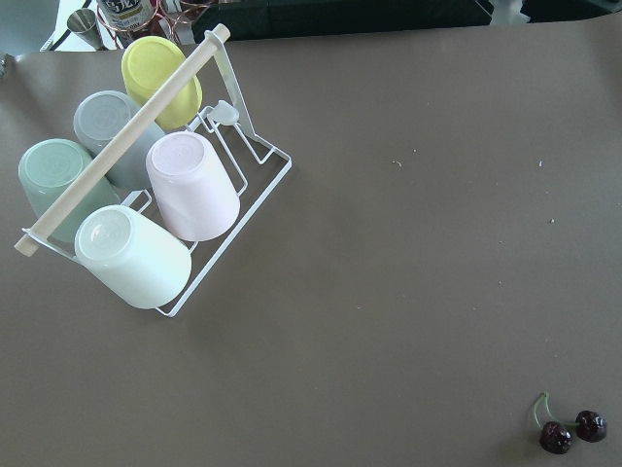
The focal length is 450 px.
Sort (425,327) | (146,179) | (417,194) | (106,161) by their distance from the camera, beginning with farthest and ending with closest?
(417,194) > (425,327) > (146,179) > (106,161)

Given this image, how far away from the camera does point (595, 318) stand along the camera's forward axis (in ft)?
1.56

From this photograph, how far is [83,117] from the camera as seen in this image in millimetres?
385

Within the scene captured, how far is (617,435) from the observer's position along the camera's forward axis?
44.1 centimetres

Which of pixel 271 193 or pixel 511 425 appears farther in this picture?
pixel 271 193

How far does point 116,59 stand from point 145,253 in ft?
1.20

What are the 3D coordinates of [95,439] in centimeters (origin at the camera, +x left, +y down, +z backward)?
(22.0, 20.7, -45.9)

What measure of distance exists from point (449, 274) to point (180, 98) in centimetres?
33.4

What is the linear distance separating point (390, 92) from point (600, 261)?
12.17 inches

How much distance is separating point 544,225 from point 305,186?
274 mm

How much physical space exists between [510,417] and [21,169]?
0.50 meters

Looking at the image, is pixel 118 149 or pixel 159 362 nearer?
pixel 118 149

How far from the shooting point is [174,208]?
1.278ft

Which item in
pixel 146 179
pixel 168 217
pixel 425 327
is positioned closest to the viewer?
pixel 168 217

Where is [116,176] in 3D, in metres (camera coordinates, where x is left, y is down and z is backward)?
(0.186, -0.056, -0.430)

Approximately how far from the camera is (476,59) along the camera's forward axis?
57.6 cm

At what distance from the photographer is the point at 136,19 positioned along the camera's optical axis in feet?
1.96

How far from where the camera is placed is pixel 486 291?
1.603 feet

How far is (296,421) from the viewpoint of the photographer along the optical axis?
0.46m

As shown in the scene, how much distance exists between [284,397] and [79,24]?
55.5 cm

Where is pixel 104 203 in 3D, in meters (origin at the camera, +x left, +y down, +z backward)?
(0.193, -0.030, -0.421)

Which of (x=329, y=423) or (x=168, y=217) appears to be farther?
(x=329, y=423)

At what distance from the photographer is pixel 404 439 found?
0.45 meters
